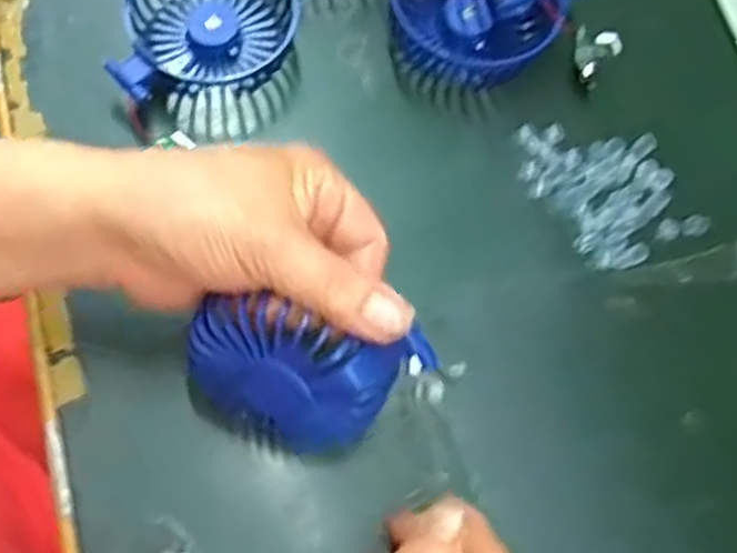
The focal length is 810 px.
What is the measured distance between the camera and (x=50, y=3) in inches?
17.28

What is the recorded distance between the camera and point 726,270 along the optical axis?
17.03 inches

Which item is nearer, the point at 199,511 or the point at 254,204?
the point at 254,204

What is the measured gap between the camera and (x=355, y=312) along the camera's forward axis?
0.974ft

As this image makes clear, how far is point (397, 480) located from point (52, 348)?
179 mm

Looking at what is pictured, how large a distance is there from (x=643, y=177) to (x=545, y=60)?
0.085 meters

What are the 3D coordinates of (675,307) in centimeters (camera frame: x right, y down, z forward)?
(14.9, 1.6, 42.6)

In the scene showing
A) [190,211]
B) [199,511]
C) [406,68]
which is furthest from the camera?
[406,68]

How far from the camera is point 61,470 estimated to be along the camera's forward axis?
1.198ft

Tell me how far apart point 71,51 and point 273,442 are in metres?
0.240

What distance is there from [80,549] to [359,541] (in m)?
0.129

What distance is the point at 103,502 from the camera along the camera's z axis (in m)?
0.362

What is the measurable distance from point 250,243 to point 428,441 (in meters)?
0.153

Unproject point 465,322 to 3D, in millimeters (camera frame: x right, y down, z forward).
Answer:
(46, 23, 405)

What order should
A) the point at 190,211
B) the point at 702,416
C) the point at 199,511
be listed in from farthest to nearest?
the point at 702,416
the point at 199,511
the point at 190,211

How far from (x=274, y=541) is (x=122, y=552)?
70mm

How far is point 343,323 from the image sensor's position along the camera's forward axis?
0.980 ft

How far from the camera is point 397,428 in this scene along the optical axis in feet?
1.287

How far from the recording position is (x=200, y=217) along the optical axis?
285 millimetres

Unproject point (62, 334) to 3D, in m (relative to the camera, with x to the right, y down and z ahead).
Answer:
(-0.150, 0.029, 0.380)

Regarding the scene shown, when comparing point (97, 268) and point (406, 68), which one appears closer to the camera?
point (97, 268)

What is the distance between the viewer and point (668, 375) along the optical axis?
1.361 feet

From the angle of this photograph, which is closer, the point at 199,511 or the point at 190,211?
the point at 190,211
